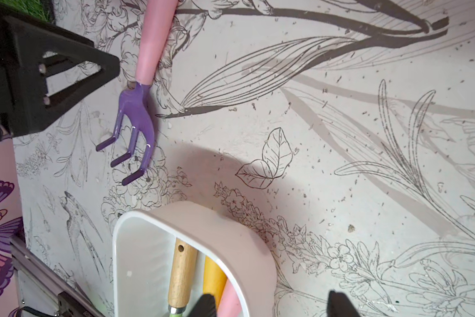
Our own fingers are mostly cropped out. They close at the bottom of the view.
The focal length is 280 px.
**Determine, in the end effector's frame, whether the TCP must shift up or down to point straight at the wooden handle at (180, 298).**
Down.

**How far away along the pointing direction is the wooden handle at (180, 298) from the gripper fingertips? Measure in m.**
About 0.137 m.

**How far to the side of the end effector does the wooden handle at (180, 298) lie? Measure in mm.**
98 mm to the left.

